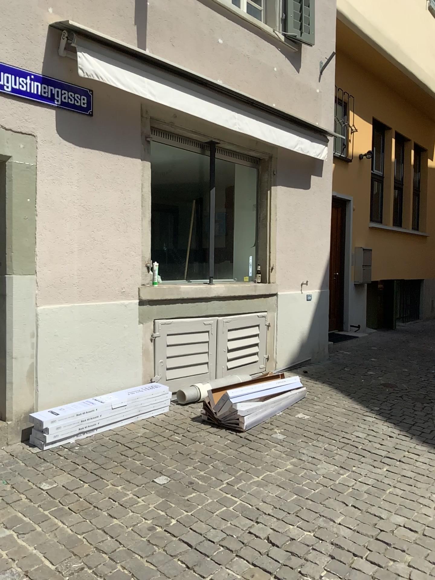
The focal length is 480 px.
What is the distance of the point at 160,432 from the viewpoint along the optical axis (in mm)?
3875

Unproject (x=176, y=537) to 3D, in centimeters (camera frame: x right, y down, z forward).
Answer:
(-22, 129, 250)

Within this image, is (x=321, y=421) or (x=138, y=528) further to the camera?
(x=321, y=421)

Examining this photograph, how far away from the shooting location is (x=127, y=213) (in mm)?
4242

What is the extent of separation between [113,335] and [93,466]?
126 cm

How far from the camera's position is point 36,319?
3672 millimetres

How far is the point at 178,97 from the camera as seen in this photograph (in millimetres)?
4305

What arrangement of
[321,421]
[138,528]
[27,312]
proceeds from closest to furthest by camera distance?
[138,528] → [27,312] → [321,421]

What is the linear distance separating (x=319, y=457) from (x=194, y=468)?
3.04 ft

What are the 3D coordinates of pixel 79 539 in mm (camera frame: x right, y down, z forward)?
(-705, 1272, 2451)

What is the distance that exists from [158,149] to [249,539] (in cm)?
360

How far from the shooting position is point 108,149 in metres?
4.10

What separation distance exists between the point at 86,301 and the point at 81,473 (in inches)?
55.5

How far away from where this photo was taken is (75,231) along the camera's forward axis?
389 cm

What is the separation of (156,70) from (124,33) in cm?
39

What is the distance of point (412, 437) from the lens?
3.99 m

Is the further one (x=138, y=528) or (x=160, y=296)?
(x=160, y=296)

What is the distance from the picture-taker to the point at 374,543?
8.29ft

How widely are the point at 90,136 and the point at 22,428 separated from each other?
93.0 inches

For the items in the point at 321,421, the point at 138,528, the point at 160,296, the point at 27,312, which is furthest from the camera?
the point at 160,296

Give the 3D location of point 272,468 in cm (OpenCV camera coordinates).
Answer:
(37, 123, 331)

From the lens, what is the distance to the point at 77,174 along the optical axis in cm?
388
